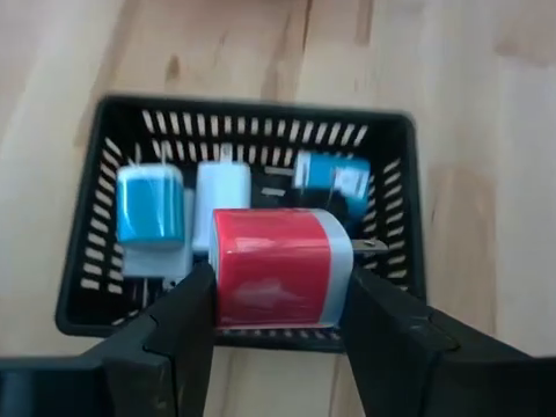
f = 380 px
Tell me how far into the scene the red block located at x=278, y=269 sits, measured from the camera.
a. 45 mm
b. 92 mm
b
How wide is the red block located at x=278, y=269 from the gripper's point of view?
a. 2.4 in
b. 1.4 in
b
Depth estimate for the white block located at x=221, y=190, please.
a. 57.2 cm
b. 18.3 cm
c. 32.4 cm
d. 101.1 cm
b
